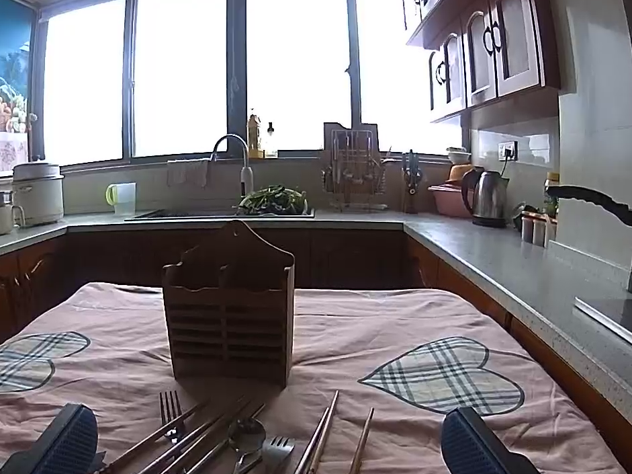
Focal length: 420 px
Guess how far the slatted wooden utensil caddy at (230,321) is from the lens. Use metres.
0.469 metres.
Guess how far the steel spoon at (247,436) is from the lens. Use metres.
0.354 metres.
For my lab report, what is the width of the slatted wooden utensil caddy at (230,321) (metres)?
0.151 metres.
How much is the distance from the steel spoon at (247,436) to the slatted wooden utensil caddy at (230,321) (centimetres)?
15.1 centimetres.
